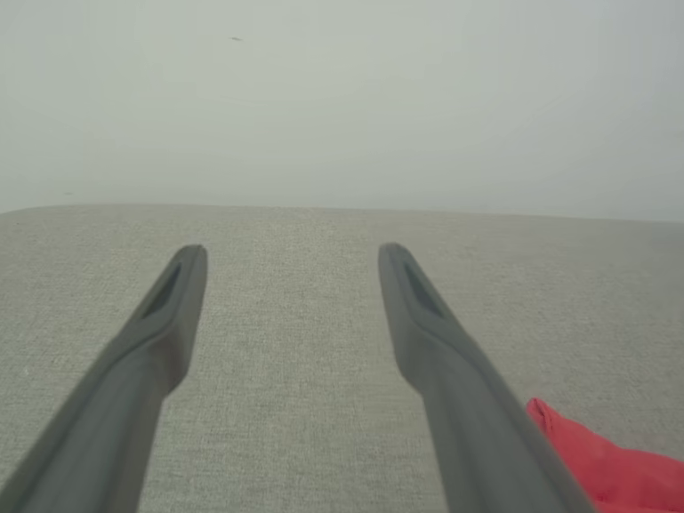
[INFO] the garment seen at <674, 498> depth (from camera): 8.4 in
[INFO] straight-line distance the garment seen at <674, 498> to pixel <242, 265>: 12.1 in
[INFO] estimated depth of pixel <527, 190>: 26.3 in
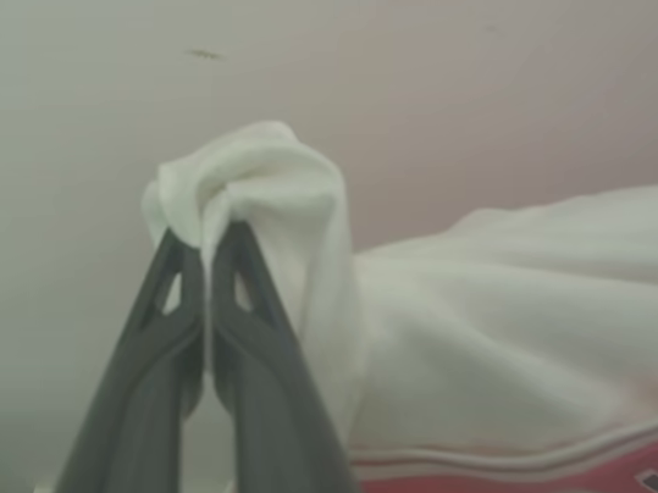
[INFO] pixel <399, 82> depth (from camera): 10.5 in
[INFO] straight-line distance pixel <537, 125> to pixel <547, 60>: 1.2 in
[INFO] estimated depth of pixel <537, 125>: 11.0 in
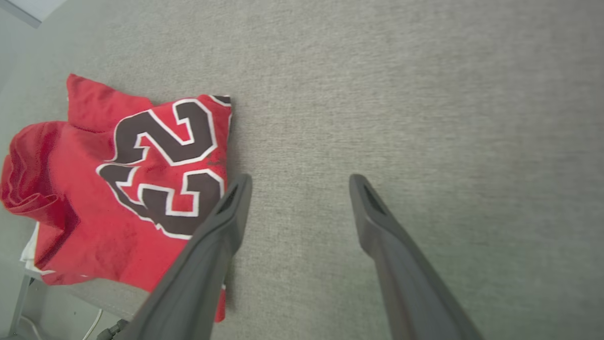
[INFO] pixel <229, 78> depth (from camera): 7.3 in
[INFO] straight-line distance pixel <372, 215> to pixel <437, 12>: 5.3 in
[INFO] estimated depth of pixel <437, 12>: 5.6 in
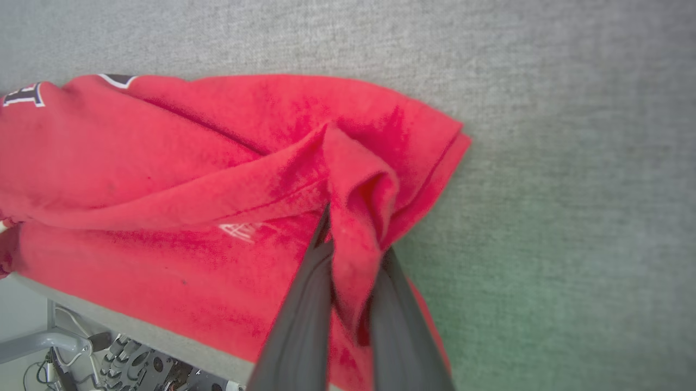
[INFO] pixel <598, 296> depth (from camera): 3.0 in
[INFO] straight-line distance pixel <613, 102> to pixel <522, 176>: 1.2 in
[INFO] estimated depth of pixel <613, 102>: 2.8 in
